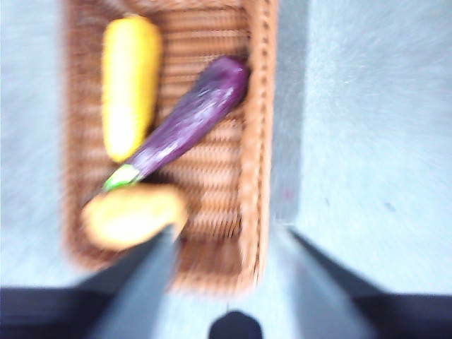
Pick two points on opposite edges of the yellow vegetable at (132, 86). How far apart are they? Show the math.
Actual size ~ 12.0 cm
Opposite edges: (132, 16), (132, 154)
Size in pixels = 154 - 16 = 138 px
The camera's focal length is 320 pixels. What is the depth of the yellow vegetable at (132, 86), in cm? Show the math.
Distance from the camera = focal length * actual size / size in pixels = 320 * 12.0 / 138 = 27.8 cm
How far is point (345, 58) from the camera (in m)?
0.291
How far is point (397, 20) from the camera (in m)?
0.278
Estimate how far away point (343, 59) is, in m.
0.291
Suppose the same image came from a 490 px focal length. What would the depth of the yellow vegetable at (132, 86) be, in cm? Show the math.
Distance from the camera = focal length * actual size / size in pixels = 490 * 12.0 / 138 = 42.6 cm
